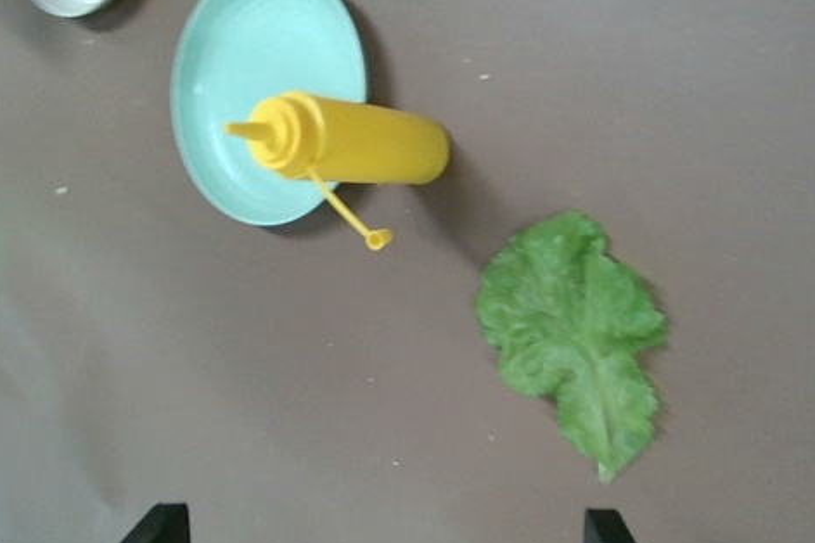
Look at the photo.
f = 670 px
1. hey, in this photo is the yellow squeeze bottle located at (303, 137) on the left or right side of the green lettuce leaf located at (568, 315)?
left
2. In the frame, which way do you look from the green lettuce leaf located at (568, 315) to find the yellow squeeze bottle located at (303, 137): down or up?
up
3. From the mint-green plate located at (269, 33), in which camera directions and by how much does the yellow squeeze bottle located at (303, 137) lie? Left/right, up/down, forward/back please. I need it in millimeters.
right 64 millimeters, down 121 millimeters, back 184 millimeters
